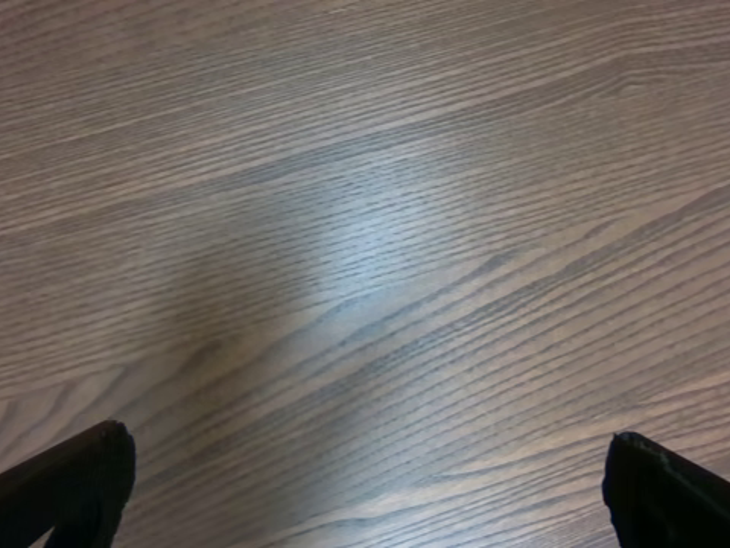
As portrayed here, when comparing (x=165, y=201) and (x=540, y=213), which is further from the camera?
(x=540, y=213)

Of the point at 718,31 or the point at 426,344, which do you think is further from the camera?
the point at 718,31

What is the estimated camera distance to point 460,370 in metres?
0.307

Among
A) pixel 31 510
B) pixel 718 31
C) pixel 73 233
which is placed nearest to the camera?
pixel 31 510

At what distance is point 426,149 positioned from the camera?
30.9cm

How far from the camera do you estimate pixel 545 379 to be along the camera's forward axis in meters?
0.313

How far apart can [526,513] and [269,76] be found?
0.315 metres

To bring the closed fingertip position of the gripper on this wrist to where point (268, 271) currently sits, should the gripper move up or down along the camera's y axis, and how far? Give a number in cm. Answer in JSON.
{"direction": "up", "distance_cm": 3.5}

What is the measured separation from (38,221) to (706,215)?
1.378ft

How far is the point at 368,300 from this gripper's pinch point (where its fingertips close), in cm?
20.8

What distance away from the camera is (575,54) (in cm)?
32.1

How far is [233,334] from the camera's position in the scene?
0.293m

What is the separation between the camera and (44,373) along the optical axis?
0.281m

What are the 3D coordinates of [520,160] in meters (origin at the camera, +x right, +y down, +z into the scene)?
(0.100, -0.073, 0.315)

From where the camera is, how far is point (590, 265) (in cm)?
31.8

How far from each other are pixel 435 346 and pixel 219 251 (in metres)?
0.142

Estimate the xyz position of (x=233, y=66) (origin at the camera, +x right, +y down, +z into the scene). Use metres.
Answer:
(-0.079, -0.125, 0.298)

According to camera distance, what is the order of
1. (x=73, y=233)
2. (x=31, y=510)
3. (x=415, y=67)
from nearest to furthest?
(x=31, y=510) → (x=73, y=233) → (x=415, y=67)

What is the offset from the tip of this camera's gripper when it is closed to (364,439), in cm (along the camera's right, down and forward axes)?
(-0.1, 6.6, 20.4)

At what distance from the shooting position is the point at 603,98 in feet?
1.057

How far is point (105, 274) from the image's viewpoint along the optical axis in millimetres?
286

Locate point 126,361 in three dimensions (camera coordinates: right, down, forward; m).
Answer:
(-0.137, 0.051, 0.286)

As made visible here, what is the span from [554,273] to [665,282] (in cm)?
7.9

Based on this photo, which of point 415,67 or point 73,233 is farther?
point 415,67

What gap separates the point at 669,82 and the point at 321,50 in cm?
23.4

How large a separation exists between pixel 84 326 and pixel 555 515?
0.310 meters

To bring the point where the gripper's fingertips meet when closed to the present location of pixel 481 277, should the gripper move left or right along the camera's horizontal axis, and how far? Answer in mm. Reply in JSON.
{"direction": "right", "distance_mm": 73}
